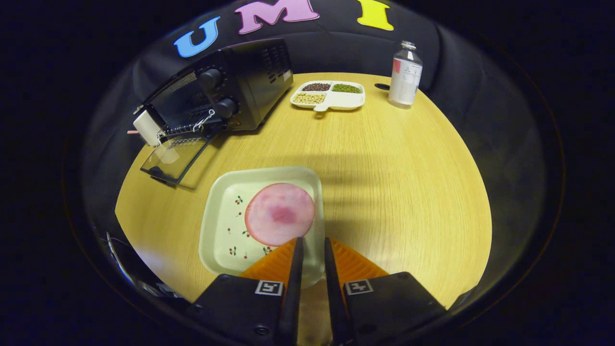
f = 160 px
- What's the distance to the glossy pink food slice at (x=279, y=214) from the camera position?
A. 298 mm
B. 882 mm
C. 173 mm
D. 512 mm
- C.
- How far is pixel (x=373, y=198) from the glossy pink food slice at (x=279, y=214)?
A. 223 mm
B. 27 mm
C. 110 mm
D. 54 mm
- C.
- How far is pixel (x=200, y=199) from where the picture was taken?
A. 133 mm
B. 209 mm
- B.
- Could you work out the distance between pixel (x=398, y=156) and pixel (x=313, y=262)?
A. 293 mm
B. 191 mm
- B.
- Give me the range from the camera to pixel (x=398, y=156).
A. 387 mm
B. 200 mm
- B.
- closest to cam between pixel (x=209, y=256) and pixel (x=400, y=140)?
A. pixel (x=400, y=140)
B. pixel (x=209, y=256)
- B.
- Tell me the distance from the viewpoint to pixel (x=373, y=198).
A. 1380 mm
B. 174 mm
C. 347 mm
D. 692 mm
- B.
- is pixel (x=313, y=262) further away than 70 mm from cam
A. Yes
B. No
- A.
